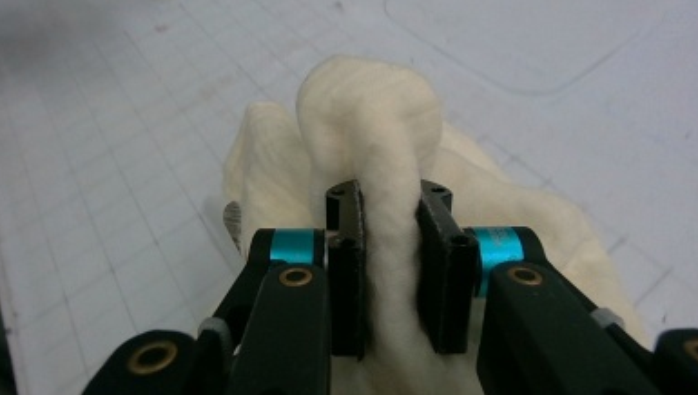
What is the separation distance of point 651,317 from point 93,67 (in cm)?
35.7

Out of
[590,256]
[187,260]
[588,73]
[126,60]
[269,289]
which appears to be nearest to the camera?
[269,289]

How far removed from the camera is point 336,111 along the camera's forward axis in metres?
0.14

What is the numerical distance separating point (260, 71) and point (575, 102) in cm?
18.8

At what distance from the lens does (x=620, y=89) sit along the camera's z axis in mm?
215

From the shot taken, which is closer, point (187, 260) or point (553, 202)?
point (553, 202)

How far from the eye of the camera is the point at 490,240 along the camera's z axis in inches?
3.16

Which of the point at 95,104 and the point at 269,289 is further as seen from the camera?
the point at 95,104

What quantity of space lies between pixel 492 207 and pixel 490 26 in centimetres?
16.6

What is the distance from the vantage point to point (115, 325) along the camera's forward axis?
0.567 feet

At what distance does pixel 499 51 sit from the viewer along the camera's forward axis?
242mm

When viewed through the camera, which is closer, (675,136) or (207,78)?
(675,136)

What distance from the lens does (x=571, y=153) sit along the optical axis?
0.20 meters

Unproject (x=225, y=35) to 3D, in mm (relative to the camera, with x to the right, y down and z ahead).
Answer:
(-90, -118, 285)

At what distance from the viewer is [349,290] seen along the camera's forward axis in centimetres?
8.0

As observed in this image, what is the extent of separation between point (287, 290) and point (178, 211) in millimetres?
159

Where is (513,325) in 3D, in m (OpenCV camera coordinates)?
(0.025, 0.020, 0.061)

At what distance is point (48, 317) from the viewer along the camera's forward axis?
178mm

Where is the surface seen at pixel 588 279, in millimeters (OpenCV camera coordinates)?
(80, 27, 131)

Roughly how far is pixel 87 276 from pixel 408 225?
0.563ft

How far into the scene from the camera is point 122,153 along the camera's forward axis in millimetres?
231

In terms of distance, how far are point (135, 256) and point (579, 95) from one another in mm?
247

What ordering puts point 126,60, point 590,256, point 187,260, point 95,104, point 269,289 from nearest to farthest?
point 269,289 < point 590,256 < point 187,260 < point 95,104 < point 126,60
